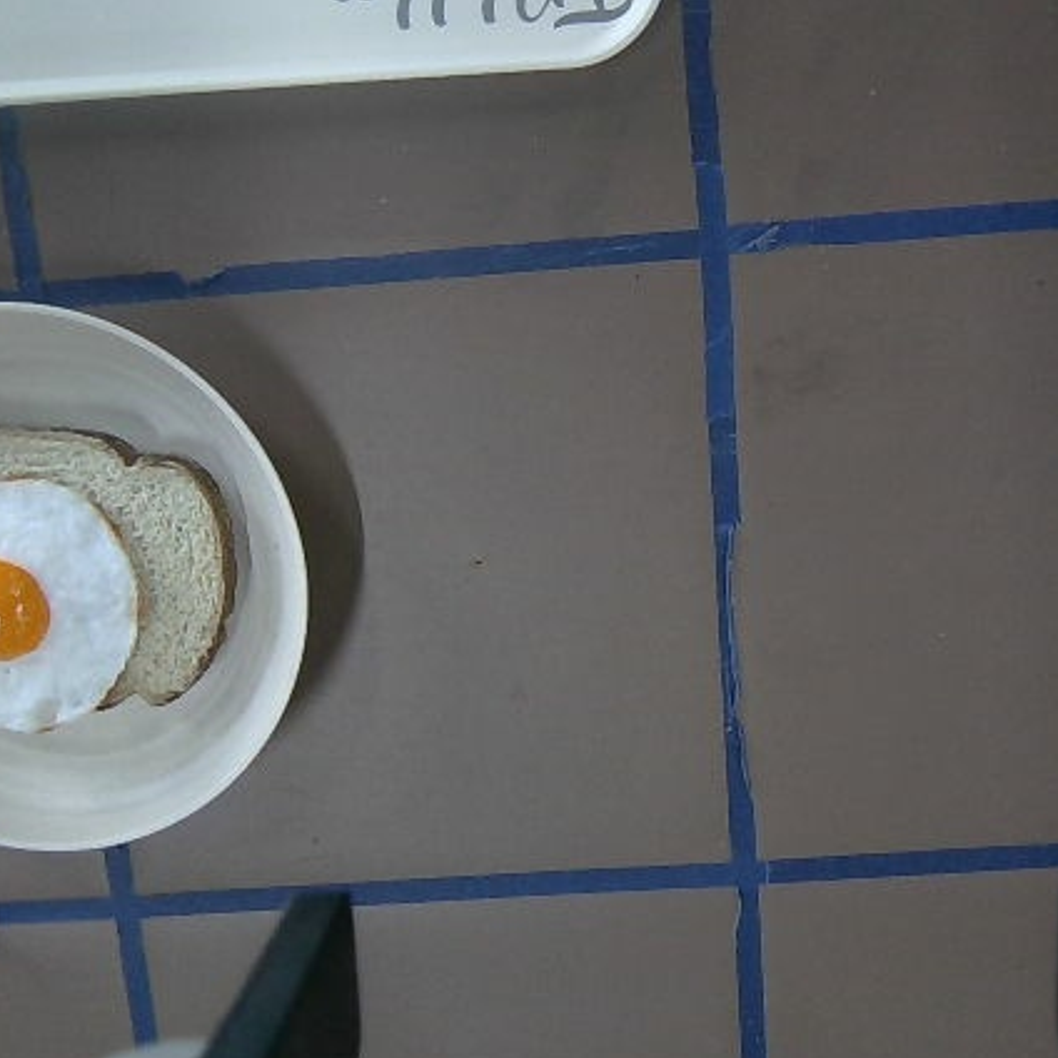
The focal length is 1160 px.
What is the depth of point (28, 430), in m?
0.413
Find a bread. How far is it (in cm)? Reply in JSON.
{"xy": [163, 505], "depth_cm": 41.1}
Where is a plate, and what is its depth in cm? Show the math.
Location: (106, 779)
Opposite edges: (58, 310), (58, 849)
Span in pixels = 849 - 310 = 539 px
Real span: about 19.8 cm
Distance = focal length * real span / span in pixels = 1160 * 19.8 / 539 = 42.6 cm
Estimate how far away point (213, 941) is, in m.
0.460
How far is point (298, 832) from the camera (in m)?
0.450
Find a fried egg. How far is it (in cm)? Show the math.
Location: (6, 605)
Opposite edges: (7, 482), (7, 727)
Span in pixels = 727 - 482 = 245 px
Real span: about 8.9 cm
Distance = focal length * real span / span in pixels = 1160 * 8.9 / 245 = 42.1 cm
